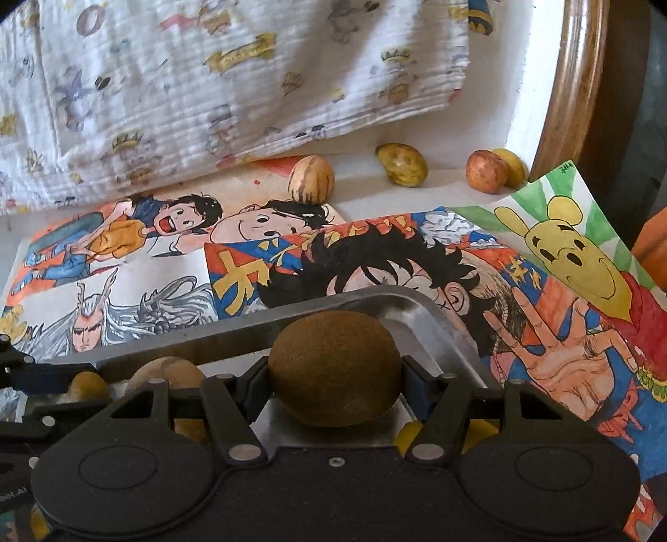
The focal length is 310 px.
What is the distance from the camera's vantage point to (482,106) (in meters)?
0.389

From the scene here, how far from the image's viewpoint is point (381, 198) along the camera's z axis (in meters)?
0.357

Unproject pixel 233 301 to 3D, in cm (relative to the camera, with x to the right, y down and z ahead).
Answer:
(-7.4, 0.9, 21.6)

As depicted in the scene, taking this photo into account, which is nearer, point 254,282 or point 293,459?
point 293,459

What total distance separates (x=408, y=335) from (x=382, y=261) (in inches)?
3.23

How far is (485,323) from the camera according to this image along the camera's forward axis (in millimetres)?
220

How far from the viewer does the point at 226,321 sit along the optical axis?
0.627 ft

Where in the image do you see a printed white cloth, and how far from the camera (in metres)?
(209,84), 0.241 metres

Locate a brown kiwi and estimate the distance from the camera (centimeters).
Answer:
[334,367], 11.6 centimeters

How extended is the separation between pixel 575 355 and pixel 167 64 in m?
0.432

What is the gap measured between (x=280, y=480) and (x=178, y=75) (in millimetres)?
330

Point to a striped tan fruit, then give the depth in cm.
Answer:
[312,179], 30.8 cm

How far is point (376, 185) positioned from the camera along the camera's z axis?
1.247ft

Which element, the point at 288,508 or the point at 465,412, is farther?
the point at 465,412

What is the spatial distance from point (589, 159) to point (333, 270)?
0.451m

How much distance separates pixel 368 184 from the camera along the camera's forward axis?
0.380m

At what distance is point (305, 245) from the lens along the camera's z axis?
0.894 feet

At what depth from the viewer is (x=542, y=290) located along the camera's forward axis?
22.6 centimetres

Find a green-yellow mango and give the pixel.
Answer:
(402, 164)

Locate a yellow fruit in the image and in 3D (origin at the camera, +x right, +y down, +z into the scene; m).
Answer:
(512, 165), at (0.270, -0.189, 0.400)

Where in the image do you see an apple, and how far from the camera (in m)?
(487, 171), 0.373 m

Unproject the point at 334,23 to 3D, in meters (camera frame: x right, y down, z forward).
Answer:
(-0.003, -0.288, 0.249)

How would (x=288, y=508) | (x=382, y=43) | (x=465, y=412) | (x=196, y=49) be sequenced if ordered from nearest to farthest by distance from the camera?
(x=288, y=508)
(x=465, y=412)
(x=196, y=49)
(x=382, y=43)
